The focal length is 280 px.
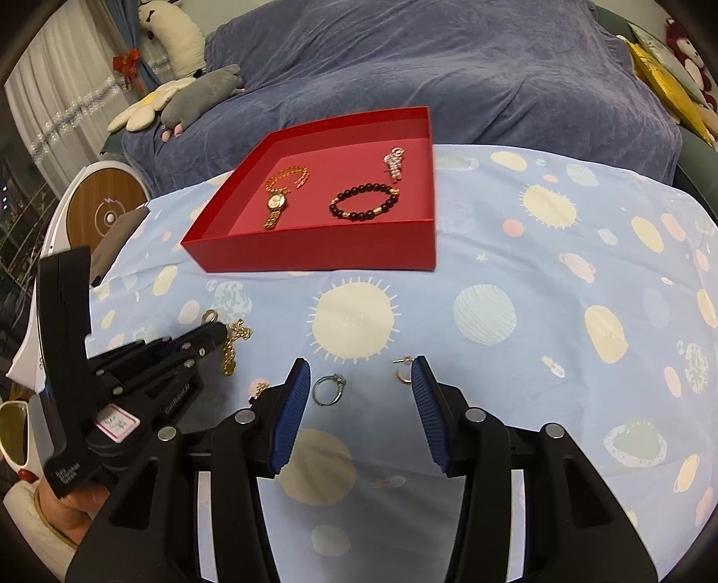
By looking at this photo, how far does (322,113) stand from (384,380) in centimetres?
76.8

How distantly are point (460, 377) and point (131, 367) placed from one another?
22.2 centimetres

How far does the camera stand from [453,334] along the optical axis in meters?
0.18

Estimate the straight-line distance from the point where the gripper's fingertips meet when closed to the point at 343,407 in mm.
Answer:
52

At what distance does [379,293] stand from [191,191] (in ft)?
1.35

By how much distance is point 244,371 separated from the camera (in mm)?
193

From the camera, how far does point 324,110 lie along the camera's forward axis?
663 millimetres

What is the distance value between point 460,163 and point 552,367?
0.25 m

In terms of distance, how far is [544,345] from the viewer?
0.504 feet

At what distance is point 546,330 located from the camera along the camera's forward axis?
159 millimetres

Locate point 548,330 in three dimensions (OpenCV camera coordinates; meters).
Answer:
(0.131, 0.027, 0.158)

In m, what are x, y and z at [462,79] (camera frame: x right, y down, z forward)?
(0.276, -0.569, 0.541)

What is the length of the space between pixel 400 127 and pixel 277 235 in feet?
0.81

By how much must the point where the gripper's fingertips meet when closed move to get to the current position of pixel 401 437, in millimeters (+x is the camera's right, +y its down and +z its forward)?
(24, 50, 16)

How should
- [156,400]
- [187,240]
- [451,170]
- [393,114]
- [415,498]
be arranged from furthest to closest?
[393,114]
[451,170]
[187,240]
[415,498]
[156,400]

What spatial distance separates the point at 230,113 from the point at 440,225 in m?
0.93

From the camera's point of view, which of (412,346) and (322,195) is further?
(322,195)

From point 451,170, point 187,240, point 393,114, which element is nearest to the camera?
point 187,240

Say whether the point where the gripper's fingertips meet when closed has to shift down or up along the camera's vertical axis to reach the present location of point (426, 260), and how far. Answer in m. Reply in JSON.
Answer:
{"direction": "up", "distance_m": 0.059}

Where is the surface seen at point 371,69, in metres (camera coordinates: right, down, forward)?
(0.037, -0.704, 0.668)

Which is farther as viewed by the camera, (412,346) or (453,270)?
(453,270)

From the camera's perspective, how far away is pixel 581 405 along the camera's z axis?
0.12 metres

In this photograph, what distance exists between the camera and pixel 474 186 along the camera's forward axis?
0.26 meters

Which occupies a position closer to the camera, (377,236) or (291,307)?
(377,236)

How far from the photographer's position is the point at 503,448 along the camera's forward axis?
0.193 ft

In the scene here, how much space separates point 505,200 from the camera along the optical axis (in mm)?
237

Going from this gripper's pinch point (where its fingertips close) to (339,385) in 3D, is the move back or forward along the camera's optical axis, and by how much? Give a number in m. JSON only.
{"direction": "forward", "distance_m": 0.043}
